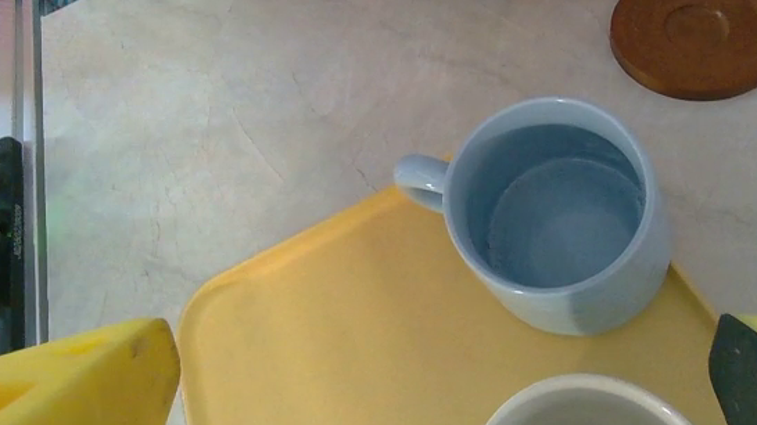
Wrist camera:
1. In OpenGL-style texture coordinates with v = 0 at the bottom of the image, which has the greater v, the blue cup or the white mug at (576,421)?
the blue cup
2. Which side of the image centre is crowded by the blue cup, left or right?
right
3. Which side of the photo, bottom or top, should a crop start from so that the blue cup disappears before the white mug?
top
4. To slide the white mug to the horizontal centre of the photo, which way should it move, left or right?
left
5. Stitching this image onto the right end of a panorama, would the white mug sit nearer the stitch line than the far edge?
no
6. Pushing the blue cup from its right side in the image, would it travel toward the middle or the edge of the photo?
the middle
